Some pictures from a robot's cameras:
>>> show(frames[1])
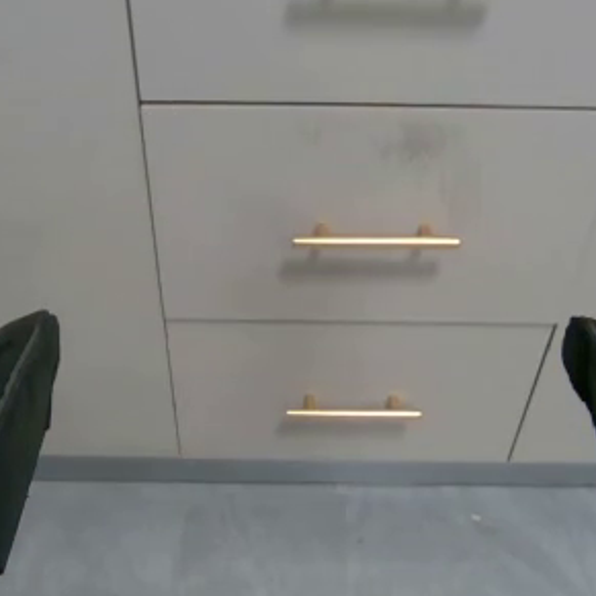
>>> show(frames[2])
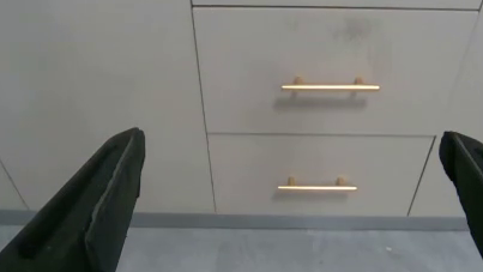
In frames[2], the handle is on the right.
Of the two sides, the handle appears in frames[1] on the right.
